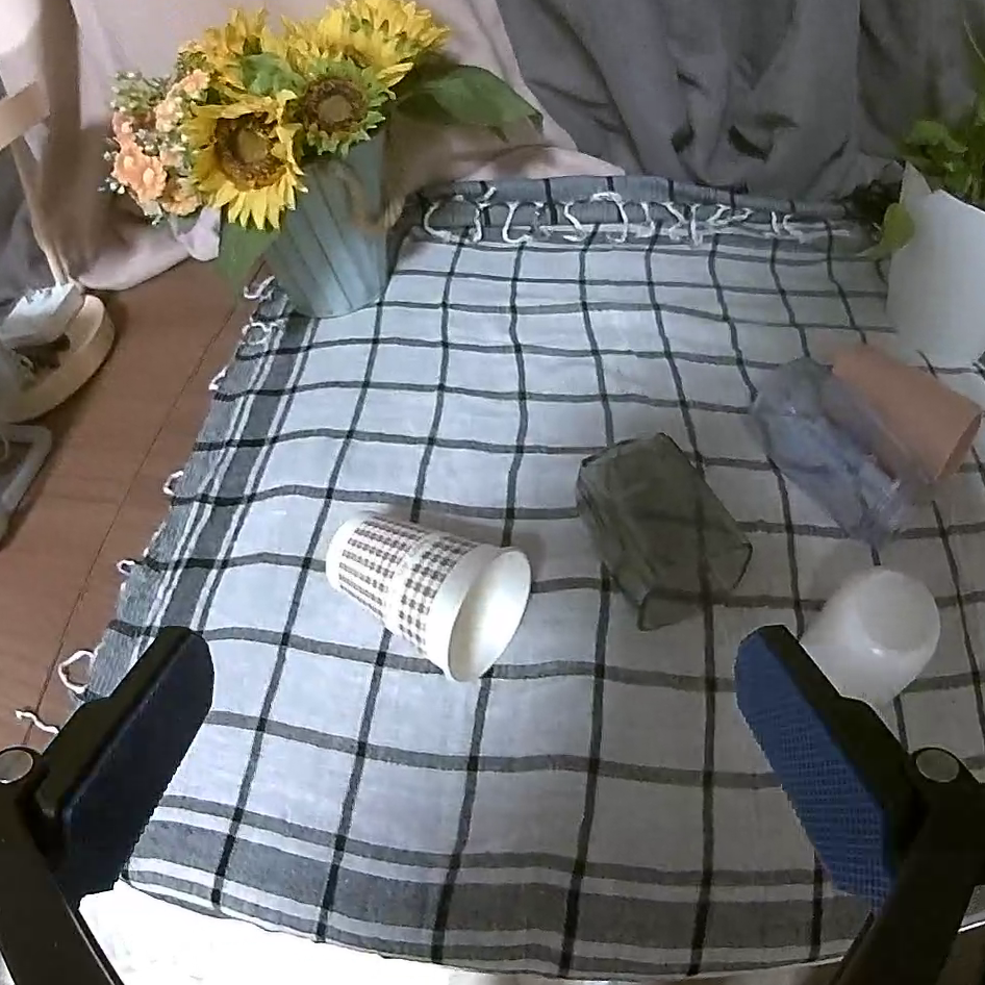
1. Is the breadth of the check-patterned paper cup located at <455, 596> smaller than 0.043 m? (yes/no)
No
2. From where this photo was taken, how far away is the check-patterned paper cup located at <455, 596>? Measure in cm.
28.4 cm
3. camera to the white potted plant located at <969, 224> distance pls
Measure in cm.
34.1 cm
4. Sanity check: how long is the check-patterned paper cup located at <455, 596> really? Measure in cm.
10.7 cm
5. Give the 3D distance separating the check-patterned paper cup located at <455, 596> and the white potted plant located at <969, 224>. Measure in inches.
17.3 in
